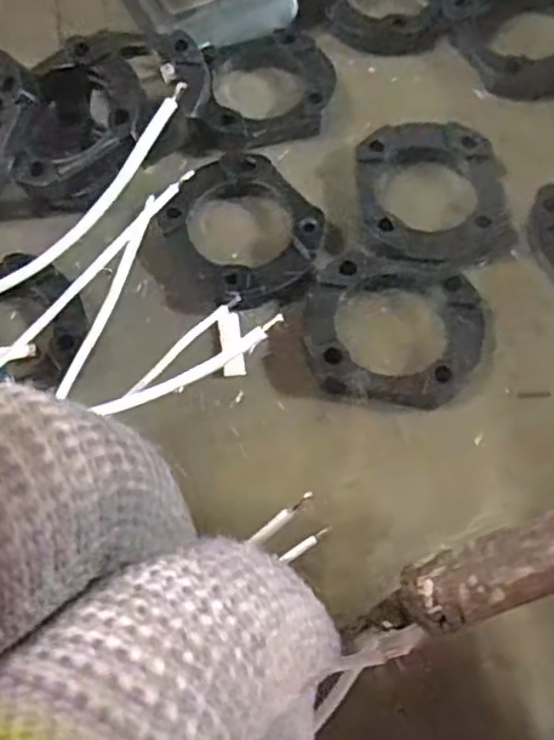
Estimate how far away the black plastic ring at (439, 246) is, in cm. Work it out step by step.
Edges: (357, 195), (505, 195)
True size ≈ 5.3 cm
Size in the image = 505 - 357 = 148 px
Focal length ≈ 740 px
Distance = focal length · true size / size in the image = 740 · 5.3 / 148 = 26.5 cm
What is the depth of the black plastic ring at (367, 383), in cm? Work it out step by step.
Edges: (302, 330), (486, 330)
True size ≈ 6.1 cm
Size in the image = 486 - 302 = 184 px
Distance = focal length · true size / size in the image = 740 · 6.1 / 184 = 24.5 cm
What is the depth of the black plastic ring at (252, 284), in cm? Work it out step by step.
Edges: (145, 238), (325, 238)
True size ≈ 6.4 cm
Size in the image = 325 - 145 = 180 px
Distance = focal length · true size / size in the image = 740 · 6.4 / 180 = 26.3 cm
